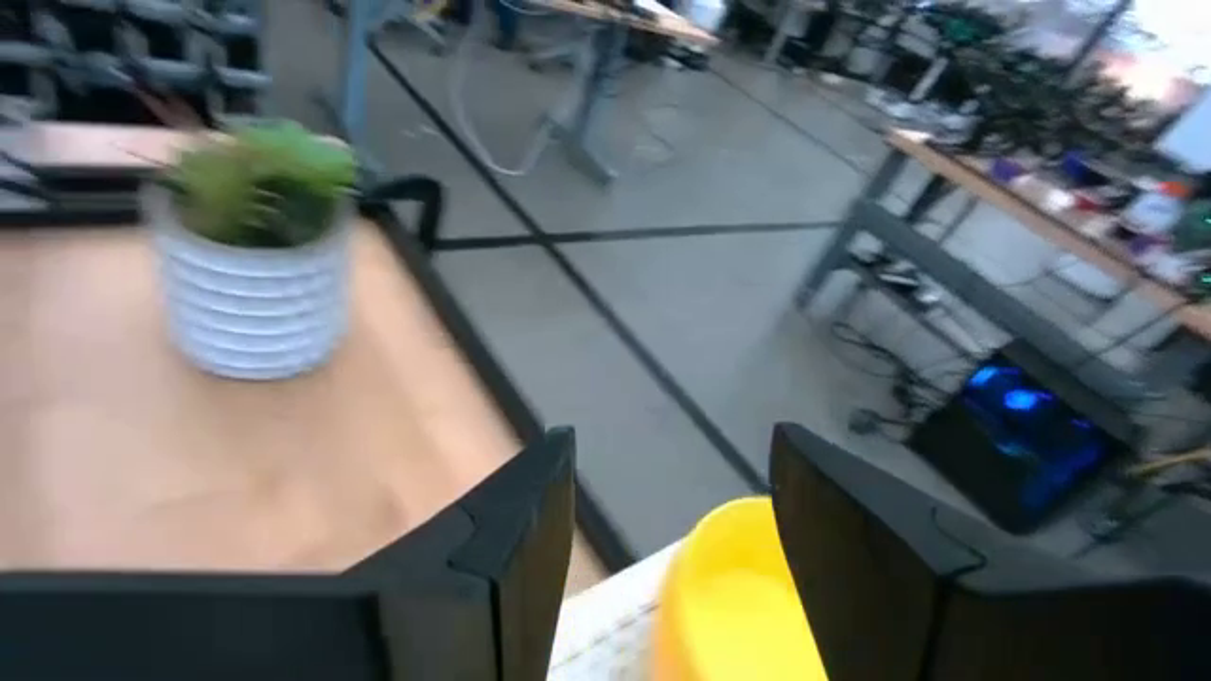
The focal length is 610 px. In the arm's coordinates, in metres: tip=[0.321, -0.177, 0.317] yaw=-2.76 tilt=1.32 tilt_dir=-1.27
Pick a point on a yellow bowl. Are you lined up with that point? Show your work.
Yellow bowl: at (733, 632)
Spot straight below the gripper: below the image
Error right in the image: about 0.109 m
Error up in the image: about 0.076 m
Image right, in the arm's axes = (cos(yaw), sin(yaw)) = (cos(-2.76), sin(-2.76)) = (-0.928, -0.372)
Image up, in the arm's axes = (-sin(yaw), cos(yaw)) = (0.372, -0.928)
Move = error right * image right + error up * image up = 0.109 * (-0.928, -0.372) + 0.076 * (0.372, -0.928) = (-0.073, -0.111) m
New position = tip + move = (0.321, -0.177) + (-0.073, -0.111) = (0.248, -0.288) m
Length of the move = sqrt((-0.073)^2 + (-0.111)^2) = 0.133 m
Lined up (within 0.02 m)? 0.133 >= 0.02, so no
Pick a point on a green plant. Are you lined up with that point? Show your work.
Green plant: at (262, 180)
Spot straight below the gripper: below the image
Error right in the image: about -0.209 m
Error up in the image: about 0.315 m
Image right, in the arm's axes = (cos(yaw), sin(yaw)) = (cos(-2.76), sin(-2.76)) = (-0.928, -0.372)
Image up, in the arm's axes = (-sin(yaw), cos(yaw)) = (0.372, -0.928)
Move = error right * image right + error up * image up = -0.209 * (-0.928, -0.372) + 0.315 * (0.372, -0.928) = (0.311, -0.215) m
New position = tip + move = (0.321, -0.177) + (0.311, -0.215) = (0.632, -0.392) m
Length of the move = sqrt(0.311^2 + (-0.215)^2) = 0.378 m
Lined up (within 0.02 m)? 0.378 >= 0.02, so no
